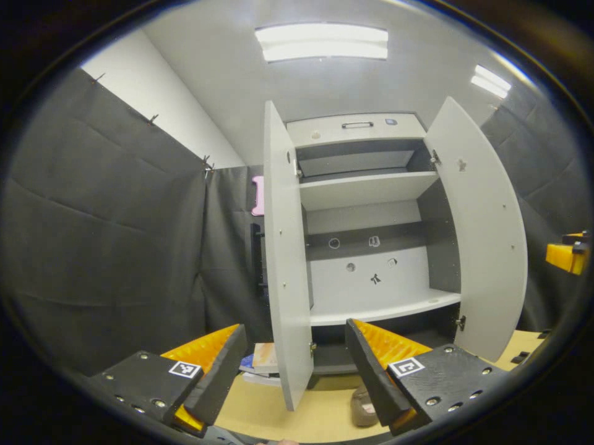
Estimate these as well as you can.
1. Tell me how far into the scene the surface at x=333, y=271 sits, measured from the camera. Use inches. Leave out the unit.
29.4
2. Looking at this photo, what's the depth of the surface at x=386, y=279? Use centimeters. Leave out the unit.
67.3
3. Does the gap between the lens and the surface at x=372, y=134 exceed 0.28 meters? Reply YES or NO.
YES
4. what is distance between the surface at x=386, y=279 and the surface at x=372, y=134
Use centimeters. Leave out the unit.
60.1
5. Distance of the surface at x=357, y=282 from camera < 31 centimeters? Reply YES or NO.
NO
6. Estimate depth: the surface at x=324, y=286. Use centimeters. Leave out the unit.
73.8
